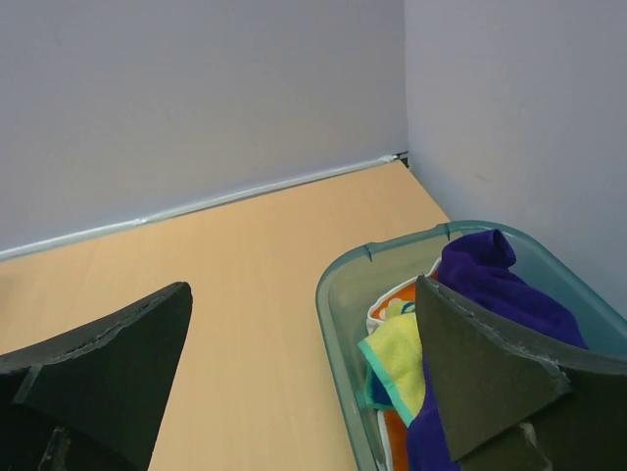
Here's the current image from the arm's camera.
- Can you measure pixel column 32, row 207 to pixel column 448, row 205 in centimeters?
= 77.6
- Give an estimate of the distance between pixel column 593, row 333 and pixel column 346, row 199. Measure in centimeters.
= 43.0
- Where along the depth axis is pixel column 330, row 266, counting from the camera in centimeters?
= 42.8
